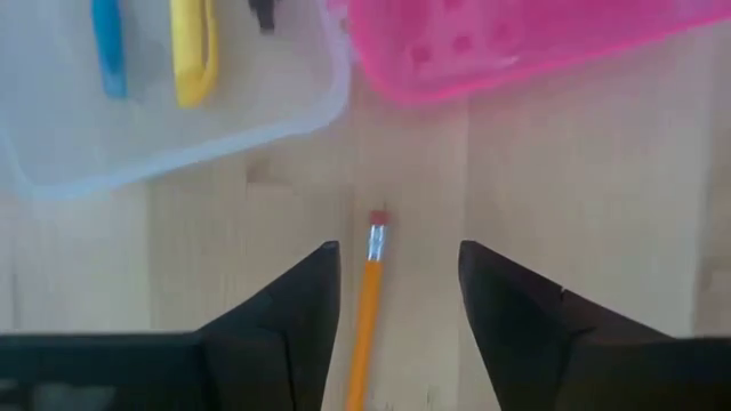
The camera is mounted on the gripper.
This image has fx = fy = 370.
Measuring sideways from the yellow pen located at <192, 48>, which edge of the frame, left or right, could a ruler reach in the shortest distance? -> left
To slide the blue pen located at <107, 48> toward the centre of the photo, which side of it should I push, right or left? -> left
